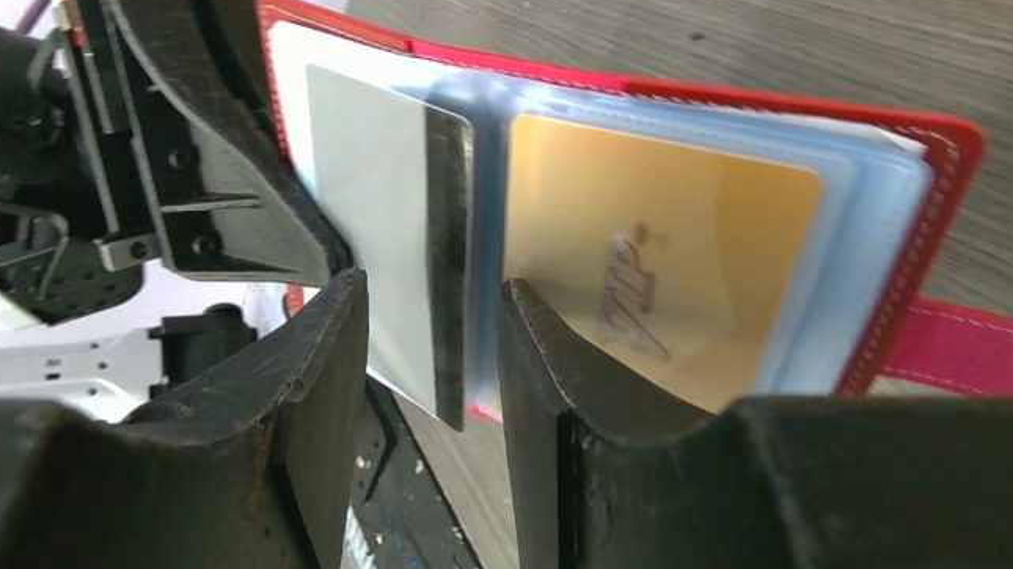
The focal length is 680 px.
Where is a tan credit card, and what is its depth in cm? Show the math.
Location: (655, 227)
Edges: (505, 238), (783, 293)
Span in the image = sqrt((783 - 505)**2 + (293 - 238)**2) = 283 px
Real span ~ 5.1 cm
Distance = focal length * real span / span in the image = 680 * 5.1 / 283 = 12.3 cm
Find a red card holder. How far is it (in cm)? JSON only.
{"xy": [947, 346], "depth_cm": 12.3}
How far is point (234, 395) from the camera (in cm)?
7.7
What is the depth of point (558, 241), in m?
0.131
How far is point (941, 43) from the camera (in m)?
0.207
